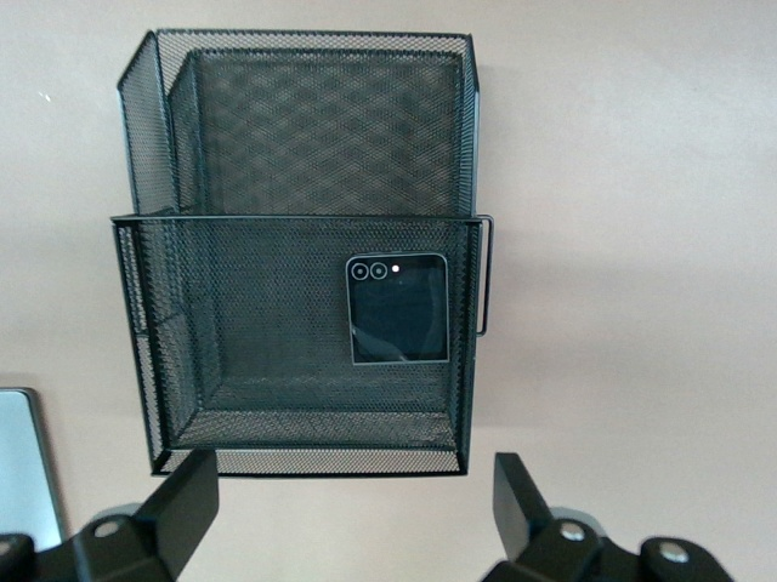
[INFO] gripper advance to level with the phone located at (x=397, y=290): 17.6 centimeters.
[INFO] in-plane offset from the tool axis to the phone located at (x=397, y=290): Right: 1.7 centimeters, up: 4.1 centimeters.
